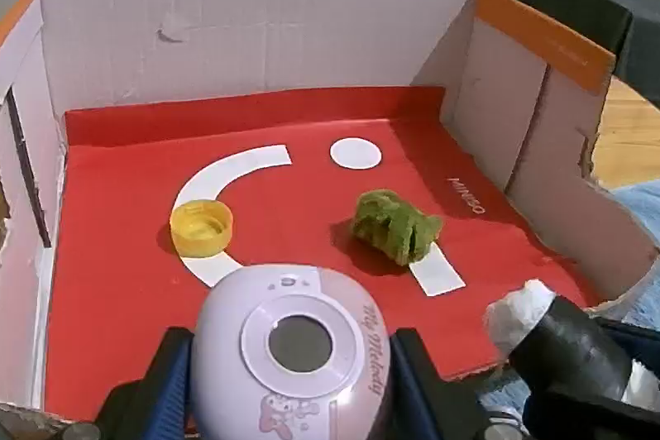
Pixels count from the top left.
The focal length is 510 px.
Q1. 0.02 m wide hole, the yellow bottle cap pass or not
True or false?
A1. false

Q2. Let me know the depth of the yellow bottle cap.
A2. 0.249 m

